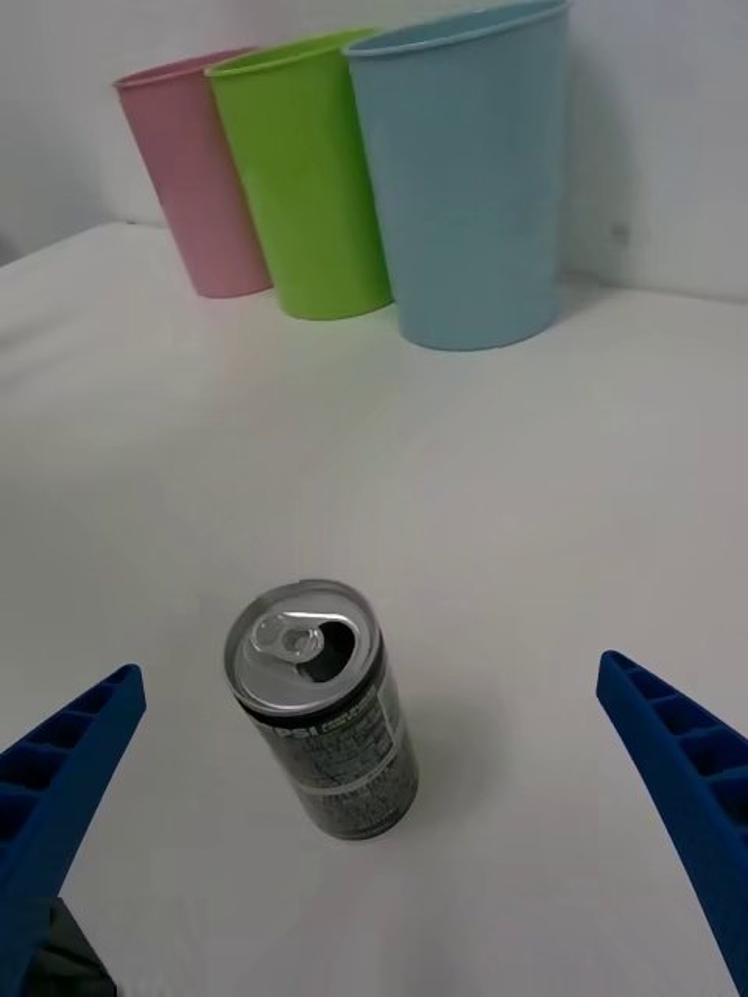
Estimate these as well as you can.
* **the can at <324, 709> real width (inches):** 1.9
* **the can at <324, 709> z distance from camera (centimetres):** 18.1
